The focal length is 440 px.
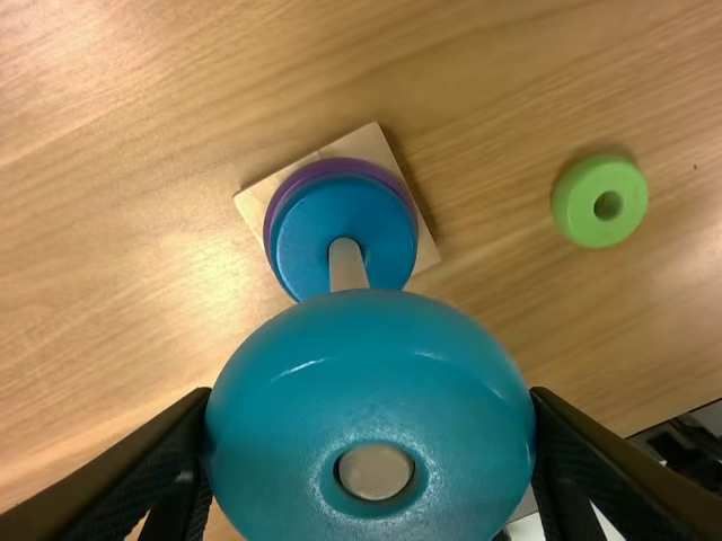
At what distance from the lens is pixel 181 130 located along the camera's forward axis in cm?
23.1

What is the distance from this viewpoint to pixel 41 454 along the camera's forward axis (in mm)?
286

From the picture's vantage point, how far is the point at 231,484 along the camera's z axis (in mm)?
77

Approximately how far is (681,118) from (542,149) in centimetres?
8.5

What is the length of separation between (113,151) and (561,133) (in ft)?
0.807

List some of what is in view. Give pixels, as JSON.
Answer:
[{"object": "light blue ring", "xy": [367, 373]}]

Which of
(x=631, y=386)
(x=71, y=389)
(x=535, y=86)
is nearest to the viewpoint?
(x=535, y=86)

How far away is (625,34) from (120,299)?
12.61 inches

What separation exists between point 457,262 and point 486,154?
0.213ft

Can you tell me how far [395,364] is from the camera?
0.072 metres

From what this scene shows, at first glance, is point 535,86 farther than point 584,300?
No

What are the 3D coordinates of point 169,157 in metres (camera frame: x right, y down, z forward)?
(-0.104, -0.059, 0.234)

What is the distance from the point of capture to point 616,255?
0.279m

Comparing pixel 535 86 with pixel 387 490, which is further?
pixel 535 86

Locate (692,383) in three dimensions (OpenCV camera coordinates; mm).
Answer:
(238, 84, 317)

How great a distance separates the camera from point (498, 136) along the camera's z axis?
247mm

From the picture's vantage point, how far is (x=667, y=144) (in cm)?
25.8

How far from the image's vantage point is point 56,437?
28.3 centimetres
